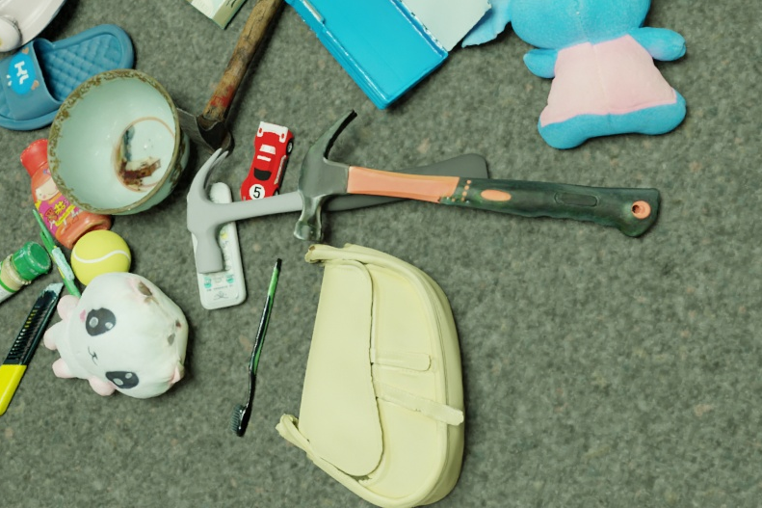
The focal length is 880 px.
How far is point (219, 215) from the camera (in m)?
0.89
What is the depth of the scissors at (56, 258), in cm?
99.6
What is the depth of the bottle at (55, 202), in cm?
102.5
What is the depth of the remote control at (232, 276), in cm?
95.5
